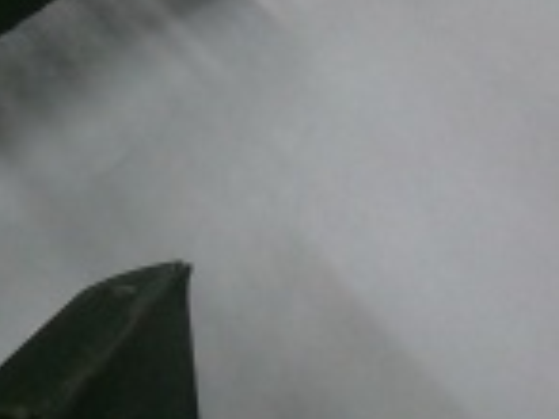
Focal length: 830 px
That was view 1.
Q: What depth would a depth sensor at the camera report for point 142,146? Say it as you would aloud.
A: fourteen centimetres
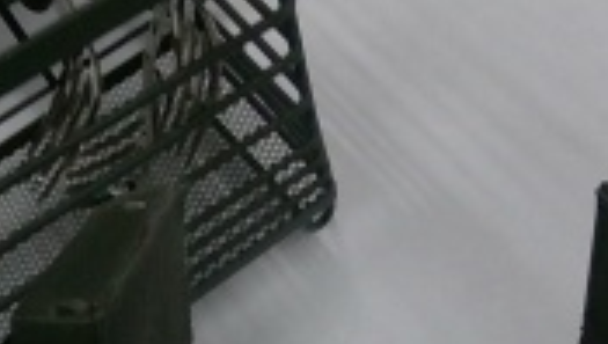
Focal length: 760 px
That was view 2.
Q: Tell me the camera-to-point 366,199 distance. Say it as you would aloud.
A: twenty-four centimetres
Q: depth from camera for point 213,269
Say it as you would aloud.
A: twenty-two centimetres
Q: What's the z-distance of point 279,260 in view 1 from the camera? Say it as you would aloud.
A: twelve centimetres
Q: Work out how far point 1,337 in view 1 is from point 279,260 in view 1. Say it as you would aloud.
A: four centimetres
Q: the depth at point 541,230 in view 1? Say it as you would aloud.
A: twelve centimetres
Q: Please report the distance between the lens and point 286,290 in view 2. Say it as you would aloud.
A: twenty-three centimetres
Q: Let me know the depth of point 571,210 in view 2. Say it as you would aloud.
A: twenty-three centimetres
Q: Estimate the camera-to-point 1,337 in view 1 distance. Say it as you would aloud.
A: thirteen centimetres
